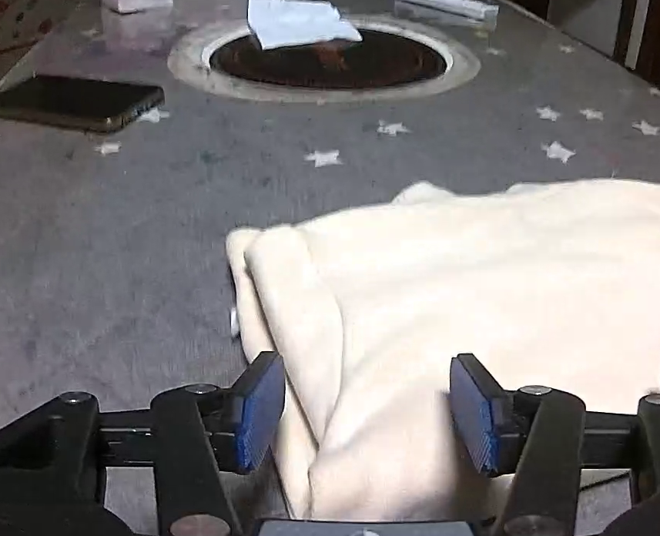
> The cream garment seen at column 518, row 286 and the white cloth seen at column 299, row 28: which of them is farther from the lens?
the white cloth
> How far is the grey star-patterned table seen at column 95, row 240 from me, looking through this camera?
28.7 centimetres
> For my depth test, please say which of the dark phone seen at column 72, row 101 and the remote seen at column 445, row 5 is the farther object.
the remote
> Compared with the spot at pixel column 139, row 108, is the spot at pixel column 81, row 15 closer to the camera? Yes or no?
no
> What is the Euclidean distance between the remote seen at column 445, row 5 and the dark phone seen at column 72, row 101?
53.7 centimetres
